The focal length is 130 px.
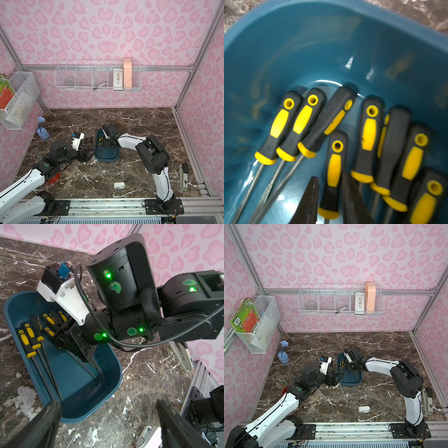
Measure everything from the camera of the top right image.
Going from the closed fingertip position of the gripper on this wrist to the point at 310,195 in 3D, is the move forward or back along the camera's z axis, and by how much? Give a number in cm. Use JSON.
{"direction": "back", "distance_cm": 2.0}

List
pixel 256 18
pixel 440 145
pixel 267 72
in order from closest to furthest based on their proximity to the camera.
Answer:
1. pixel 256 18
2. pixel 267 72
3. pixel 440 145

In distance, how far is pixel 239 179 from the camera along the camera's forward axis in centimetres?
10.1

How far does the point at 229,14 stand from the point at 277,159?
0.518ft

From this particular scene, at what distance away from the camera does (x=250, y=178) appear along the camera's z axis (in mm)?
105

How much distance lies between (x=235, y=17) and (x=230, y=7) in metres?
0.015

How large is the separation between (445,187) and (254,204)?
0.150m

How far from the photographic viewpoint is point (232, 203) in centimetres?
10.2

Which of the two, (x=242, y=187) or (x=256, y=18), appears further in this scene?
(x=242, y=187)

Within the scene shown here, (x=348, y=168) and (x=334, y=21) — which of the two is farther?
(x=348, y=168)

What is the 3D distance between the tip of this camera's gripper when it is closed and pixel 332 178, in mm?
4

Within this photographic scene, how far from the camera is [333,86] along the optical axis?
11.2 cm

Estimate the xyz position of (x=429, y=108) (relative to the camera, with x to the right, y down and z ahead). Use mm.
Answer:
(59, -2, 85)

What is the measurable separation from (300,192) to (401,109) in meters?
0.104

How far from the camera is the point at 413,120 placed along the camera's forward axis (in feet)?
0.337

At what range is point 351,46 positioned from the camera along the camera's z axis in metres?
0.072

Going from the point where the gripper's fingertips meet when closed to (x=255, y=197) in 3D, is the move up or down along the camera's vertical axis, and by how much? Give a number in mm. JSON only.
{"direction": "down", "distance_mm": 19}

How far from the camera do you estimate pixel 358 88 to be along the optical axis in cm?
10.8

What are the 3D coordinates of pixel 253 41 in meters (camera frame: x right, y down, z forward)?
(-0.042, -0.033, 0.061)

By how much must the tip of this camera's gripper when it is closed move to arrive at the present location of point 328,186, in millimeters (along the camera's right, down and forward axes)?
(-3, 2, 1)

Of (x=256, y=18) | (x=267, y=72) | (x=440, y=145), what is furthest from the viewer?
(x=440, y=145)

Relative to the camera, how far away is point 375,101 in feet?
0.333

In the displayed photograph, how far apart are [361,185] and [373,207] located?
17mm

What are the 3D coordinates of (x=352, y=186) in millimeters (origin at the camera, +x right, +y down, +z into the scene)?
(10, 45, 82)

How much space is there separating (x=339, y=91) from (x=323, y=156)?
0.054 m

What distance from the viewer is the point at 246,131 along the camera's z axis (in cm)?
8.8

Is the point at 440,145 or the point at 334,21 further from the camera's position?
the point at 440,145
